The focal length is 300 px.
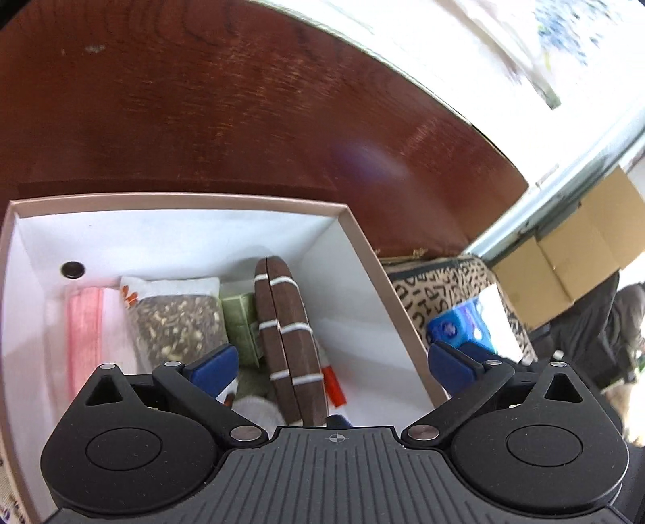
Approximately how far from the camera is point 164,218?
0.170 meters

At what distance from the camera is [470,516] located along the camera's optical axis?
0.113 ft

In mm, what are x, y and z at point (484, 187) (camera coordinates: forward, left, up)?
(380, -215, 123)

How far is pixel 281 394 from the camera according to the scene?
0.198m

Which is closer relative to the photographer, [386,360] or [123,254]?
[123,254]

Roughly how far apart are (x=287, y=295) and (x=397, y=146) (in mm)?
150

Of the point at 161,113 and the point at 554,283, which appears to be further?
the point at 554,283

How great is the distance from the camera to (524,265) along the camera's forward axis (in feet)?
3.648

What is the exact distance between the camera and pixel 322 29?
118 mm

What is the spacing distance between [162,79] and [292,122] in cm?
8.4

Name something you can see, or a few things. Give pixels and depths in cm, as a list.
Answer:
- white box (363, 258): 24.5 cm
- seed packet (177, 323): 18.0 cm
- pink bag (83, 331): 15.7 cm
- patterned cloth (435, 294): 46.7 cm
- dark counter (242, 121): 14.9 cm

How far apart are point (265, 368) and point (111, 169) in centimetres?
17.5

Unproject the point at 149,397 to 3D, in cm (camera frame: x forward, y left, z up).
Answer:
(7.7, 5.8, -3.9)

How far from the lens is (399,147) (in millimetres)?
232

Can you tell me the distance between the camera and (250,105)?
142 millimetres

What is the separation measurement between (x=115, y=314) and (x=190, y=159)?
126 millimetres

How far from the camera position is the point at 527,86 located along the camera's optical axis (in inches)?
10.17

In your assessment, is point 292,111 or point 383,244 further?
point 383,244
